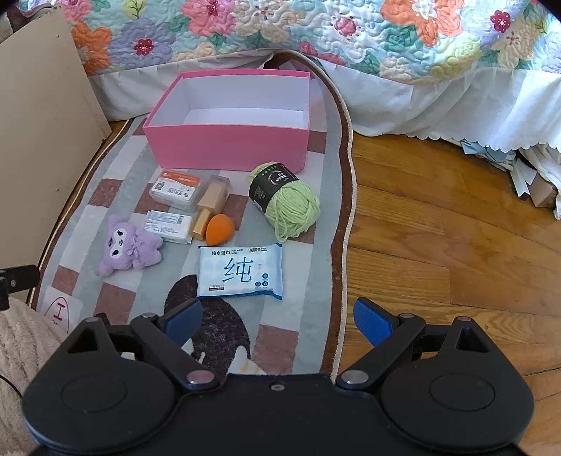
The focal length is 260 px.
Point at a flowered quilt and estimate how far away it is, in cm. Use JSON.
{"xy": [412, 41], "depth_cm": 28.0}
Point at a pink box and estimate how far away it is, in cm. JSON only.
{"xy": [259, 103], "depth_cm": 51.1}
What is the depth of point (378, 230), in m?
0.407
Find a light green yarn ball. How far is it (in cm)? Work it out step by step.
Position in the image: (293, 209)
Edge pixels: (279, 189), (305, 231)
Size in pixels = √((305 - 279)² + (231 - 189)²) = 49 px
Physical size ≈ 6.9 cm
Depth = focal length · physical size / size in pixels = 260 · 6.9 / 49 = 36.6 cm
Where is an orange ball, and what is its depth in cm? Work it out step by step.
Position in the image: (221, 227)
Edge pixels: (217, 245), (223, 214)
Size in pixels = √((223 - 217)² + (245 - 214)²) = 32 px
Physical size ≈ 4.6 cm
Depth = focal length · physical size / size in pixels = 260 · 4.6 / 32 = 37.4 cm
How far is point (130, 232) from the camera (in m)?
0.372
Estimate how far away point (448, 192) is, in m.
0.455
